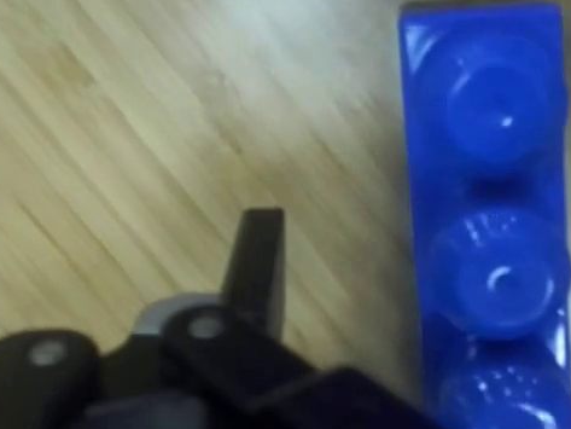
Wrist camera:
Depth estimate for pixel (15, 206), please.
about 19.9 cm
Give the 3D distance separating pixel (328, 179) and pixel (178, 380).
about 8.7 cm
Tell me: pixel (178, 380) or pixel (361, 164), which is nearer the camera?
pixel (178, 380)
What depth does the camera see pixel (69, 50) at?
about 18.8 cm
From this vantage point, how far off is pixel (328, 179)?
about 19.1 cm
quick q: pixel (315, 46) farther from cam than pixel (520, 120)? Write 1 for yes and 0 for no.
1
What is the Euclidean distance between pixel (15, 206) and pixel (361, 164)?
about 7.6 cm
